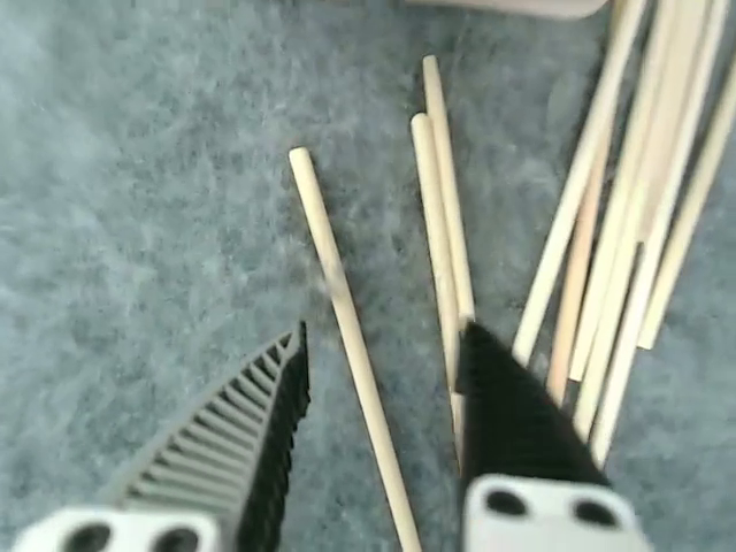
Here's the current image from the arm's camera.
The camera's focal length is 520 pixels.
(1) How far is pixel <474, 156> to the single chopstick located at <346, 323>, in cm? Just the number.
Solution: 6.3
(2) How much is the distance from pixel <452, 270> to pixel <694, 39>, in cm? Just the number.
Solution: 10.6
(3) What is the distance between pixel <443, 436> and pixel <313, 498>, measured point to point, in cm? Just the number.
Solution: 4.2
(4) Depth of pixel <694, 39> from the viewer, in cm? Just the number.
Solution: 16.2
